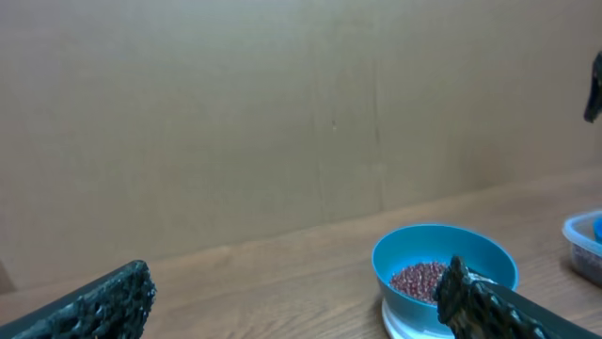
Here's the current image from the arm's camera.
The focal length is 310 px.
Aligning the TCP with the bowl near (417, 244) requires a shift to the right.
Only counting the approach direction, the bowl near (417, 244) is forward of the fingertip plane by 0.30 m.
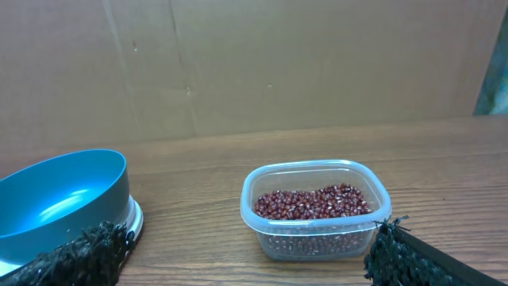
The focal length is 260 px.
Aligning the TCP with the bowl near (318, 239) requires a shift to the right.
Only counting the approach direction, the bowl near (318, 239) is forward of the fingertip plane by 0.12 m.
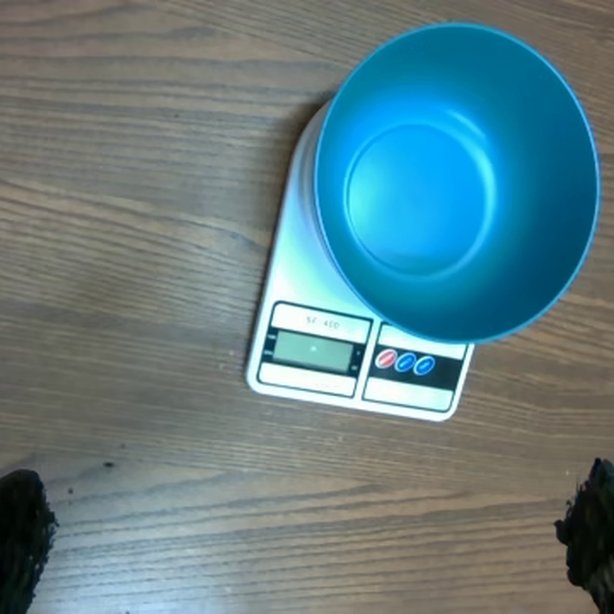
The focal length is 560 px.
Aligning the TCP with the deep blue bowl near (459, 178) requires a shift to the right.
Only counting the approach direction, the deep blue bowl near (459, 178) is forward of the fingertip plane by 0.29 m.
